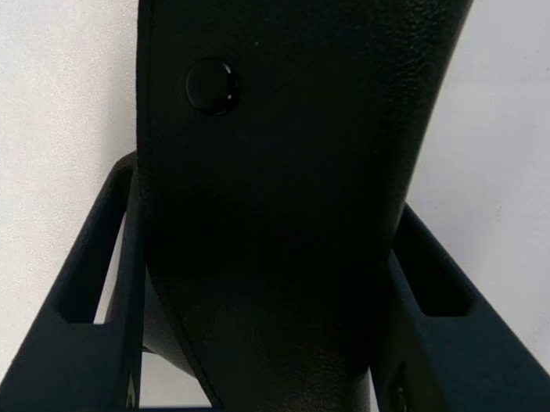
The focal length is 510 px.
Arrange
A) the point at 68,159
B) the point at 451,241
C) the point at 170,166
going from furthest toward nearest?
the point at 451,241, the point at 68,159, the point at 170,166

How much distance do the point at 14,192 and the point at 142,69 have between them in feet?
0.214

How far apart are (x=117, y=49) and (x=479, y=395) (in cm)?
10.5

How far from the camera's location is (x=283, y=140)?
90 mm

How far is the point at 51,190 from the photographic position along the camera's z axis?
132mm

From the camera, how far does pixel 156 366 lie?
16.8cm

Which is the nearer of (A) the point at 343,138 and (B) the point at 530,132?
(A) the point at 343,138

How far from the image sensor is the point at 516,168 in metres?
0.147

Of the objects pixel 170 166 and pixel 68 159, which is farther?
pixel 68 159

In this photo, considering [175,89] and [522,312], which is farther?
[522,312]

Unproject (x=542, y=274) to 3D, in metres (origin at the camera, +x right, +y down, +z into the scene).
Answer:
(0.078, 0.020, 0.161)

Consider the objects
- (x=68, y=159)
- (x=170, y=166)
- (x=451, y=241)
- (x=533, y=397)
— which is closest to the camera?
(x=533, y=397)

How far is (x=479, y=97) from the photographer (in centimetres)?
13.8

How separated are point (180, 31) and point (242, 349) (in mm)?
67

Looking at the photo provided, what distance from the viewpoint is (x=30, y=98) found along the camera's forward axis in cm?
12.2

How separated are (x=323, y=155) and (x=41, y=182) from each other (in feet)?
0.273

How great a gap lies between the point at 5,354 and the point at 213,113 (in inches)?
4.47

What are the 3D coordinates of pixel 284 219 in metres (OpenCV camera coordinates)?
(0.001, 0.002, 0.095)

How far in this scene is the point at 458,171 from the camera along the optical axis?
0.145 metres

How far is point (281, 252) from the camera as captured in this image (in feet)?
0.323

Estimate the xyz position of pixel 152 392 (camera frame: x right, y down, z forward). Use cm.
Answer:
(-4.3, 6.4, 17.1)

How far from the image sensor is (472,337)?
85 millimetres

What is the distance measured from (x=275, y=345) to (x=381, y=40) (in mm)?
63
